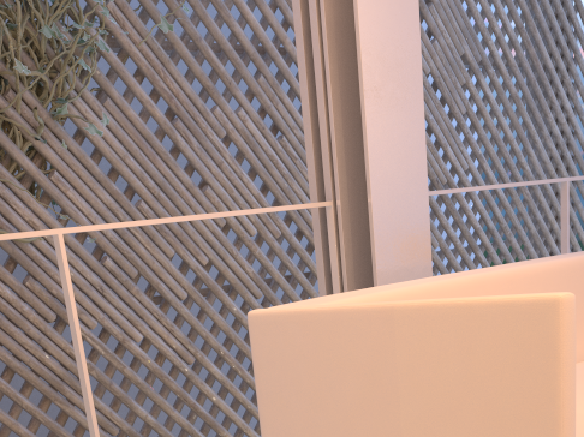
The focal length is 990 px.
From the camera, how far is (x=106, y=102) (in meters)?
3.50

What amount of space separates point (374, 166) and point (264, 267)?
2074 millimetres

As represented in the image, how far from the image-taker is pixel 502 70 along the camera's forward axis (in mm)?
5207

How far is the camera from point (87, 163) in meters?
3.42

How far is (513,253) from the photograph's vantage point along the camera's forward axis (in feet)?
17.5

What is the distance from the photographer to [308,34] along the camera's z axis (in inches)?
80.1

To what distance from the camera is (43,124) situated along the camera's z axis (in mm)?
3245

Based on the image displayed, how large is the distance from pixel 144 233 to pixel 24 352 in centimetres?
62

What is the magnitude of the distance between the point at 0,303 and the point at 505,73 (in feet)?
9.57

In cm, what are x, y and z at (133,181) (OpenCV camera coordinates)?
(-51, -11, 354)

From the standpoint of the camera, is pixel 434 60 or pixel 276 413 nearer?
pixel 276 413

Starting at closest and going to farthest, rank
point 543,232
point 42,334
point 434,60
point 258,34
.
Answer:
point 42,334, point 258,34, point 434,60, point 543,232

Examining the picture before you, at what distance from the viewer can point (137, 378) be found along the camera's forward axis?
344 centimetres

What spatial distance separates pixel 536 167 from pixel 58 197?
2836 mm

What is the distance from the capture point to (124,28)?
3600mm

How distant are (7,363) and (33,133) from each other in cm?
66

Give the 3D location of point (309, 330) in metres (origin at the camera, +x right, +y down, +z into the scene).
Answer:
(0.02, 0.13, 1.30)

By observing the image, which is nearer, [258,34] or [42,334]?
[42,334]

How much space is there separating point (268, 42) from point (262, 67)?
88mm

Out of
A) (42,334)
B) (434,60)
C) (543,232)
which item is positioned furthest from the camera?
(543,232)

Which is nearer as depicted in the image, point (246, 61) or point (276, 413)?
point (276, 413)

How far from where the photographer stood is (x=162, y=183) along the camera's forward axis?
3633 mm

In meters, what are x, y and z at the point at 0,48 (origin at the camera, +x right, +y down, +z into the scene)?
(-0.81, -0.43, 3.18)
